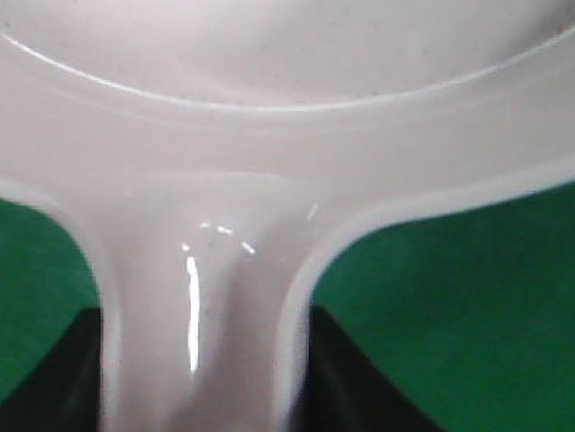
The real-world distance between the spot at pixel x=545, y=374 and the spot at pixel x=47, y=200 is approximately 16 centimeters.
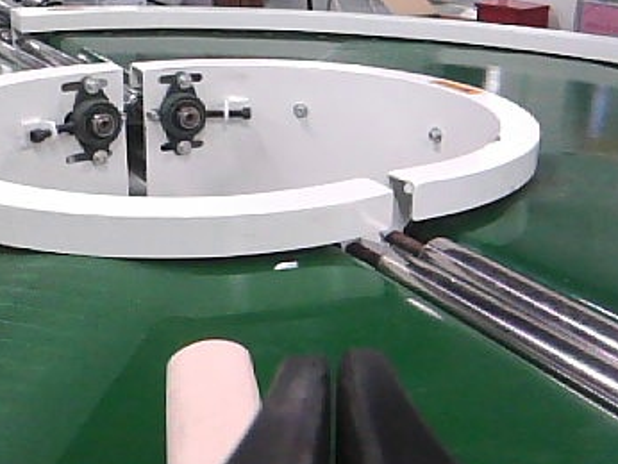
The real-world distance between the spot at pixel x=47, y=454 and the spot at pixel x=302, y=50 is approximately 119 centimeters.
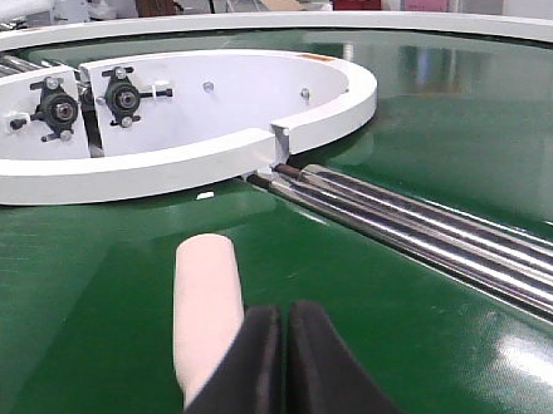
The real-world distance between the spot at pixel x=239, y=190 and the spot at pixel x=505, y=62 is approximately 69 centimeters.
